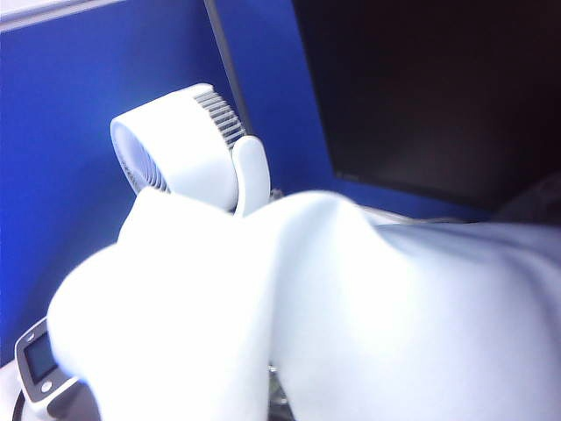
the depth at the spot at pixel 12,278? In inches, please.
Roughly 23.8 in
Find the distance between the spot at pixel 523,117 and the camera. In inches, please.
Roughly 11.0 in
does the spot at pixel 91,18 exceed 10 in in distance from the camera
Yes
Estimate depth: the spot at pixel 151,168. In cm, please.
Roughly 55.6 cm
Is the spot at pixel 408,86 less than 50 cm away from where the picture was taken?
Yes
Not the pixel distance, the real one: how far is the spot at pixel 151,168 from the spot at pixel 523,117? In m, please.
Roughly 0.449 m
